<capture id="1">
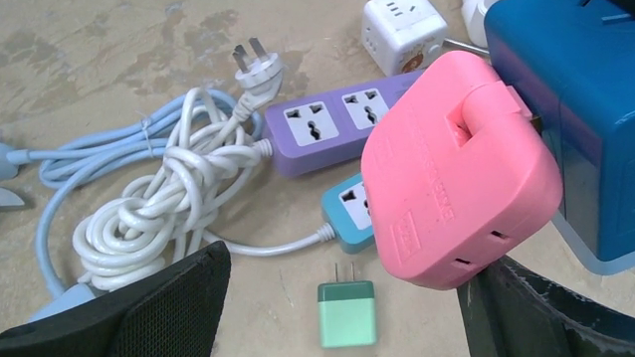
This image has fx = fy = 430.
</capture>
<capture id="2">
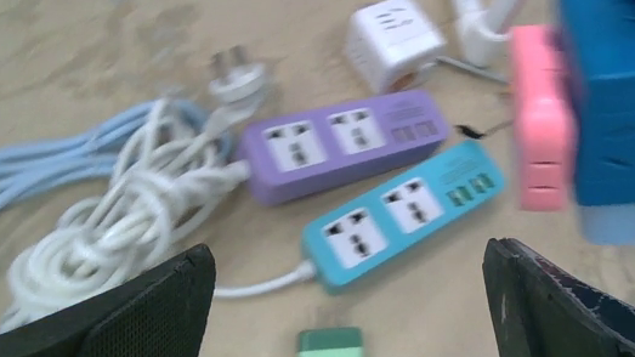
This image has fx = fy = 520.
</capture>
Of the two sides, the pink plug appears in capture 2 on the right.
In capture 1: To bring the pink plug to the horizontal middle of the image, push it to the left.
